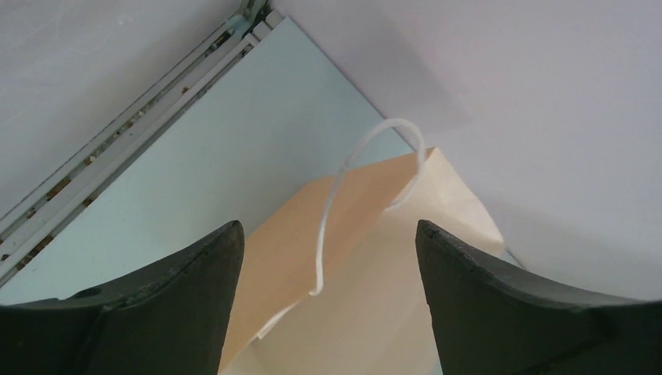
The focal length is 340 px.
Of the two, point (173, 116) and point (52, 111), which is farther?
point (173, 116)

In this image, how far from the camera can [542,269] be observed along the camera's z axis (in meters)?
0.640

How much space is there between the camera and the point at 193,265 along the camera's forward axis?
95 millimetres

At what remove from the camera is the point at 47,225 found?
372 mm

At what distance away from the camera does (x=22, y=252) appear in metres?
0.358

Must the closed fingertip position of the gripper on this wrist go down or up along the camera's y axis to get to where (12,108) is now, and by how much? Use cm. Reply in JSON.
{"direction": "up", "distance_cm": 7.9}

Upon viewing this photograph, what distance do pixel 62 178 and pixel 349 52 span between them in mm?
404

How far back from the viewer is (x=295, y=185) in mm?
481

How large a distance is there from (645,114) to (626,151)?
2.10 inches

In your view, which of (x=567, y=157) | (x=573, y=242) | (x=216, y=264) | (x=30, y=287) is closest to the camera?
(x=216, y=264)

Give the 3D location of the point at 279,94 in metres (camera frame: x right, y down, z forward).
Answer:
(-0.077, -0.135, 0.481)

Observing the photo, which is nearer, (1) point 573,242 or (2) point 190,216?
(2) point 190,216

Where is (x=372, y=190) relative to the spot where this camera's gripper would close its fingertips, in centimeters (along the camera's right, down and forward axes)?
(3.3, -1.7, 11.1)

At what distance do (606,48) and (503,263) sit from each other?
31.7 cm

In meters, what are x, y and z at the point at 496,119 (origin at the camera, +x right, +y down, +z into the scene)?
(0.212, -0.089, 0.430)

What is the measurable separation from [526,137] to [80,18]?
1.544ft

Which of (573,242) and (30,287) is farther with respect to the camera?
(573,242)

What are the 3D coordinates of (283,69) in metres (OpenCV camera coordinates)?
(-0.071, -0.173, 0.487)

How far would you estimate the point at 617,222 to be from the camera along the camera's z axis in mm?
444

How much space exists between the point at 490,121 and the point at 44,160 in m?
0.525

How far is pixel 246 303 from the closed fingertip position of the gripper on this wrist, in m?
0.125

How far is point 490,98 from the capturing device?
41.2 centimetres

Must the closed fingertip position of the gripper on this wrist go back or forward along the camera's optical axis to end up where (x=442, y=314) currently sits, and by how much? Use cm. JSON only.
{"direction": "back", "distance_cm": 3.6}

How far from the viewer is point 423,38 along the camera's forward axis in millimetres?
401

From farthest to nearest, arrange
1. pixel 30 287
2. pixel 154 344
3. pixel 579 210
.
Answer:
pixel 579 210, pixel 30 287, pixel 154 344

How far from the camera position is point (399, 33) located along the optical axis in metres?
0.417

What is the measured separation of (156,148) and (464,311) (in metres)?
0.415
